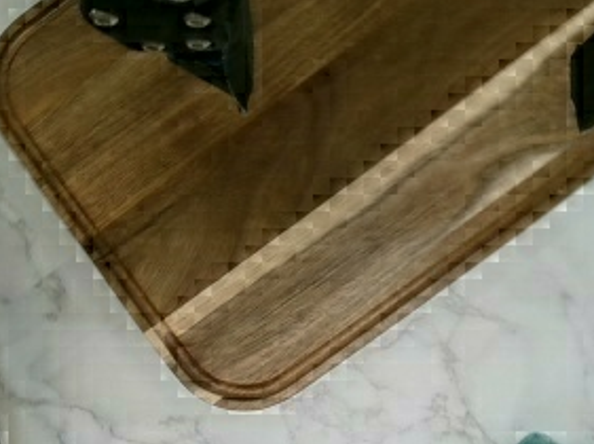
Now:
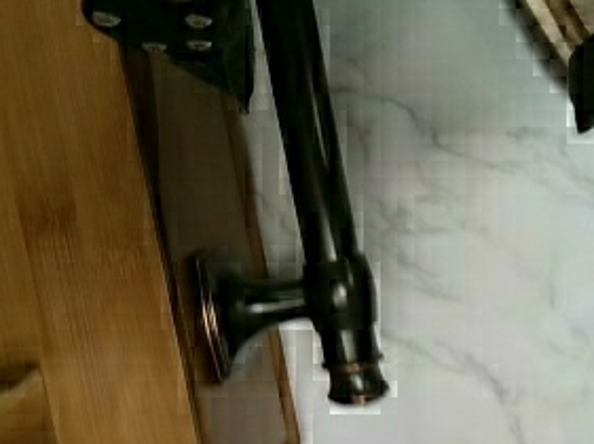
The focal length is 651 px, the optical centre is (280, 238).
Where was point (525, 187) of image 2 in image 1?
out of view
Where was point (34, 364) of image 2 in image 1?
out of view
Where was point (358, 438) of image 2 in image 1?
out of view
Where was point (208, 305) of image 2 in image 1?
out of view
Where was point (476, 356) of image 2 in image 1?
out of view
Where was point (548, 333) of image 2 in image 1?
out of view
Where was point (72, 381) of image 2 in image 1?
out of view
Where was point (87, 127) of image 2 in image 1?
out of view
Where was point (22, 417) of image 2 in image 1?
out of view
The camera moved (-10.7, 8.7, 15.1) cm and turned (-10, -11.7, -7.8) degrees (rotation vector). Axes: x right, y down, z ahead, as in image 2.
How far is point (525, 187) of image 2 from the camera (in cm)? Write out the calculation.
Match in image 1: out of view, so can't triangulate
Depth ≈ 30.7 cm
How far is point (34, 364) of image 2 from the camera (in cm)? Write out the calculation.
Match in image 1: out of view, so can't triangulate
Depth ≈ 23.1 cm
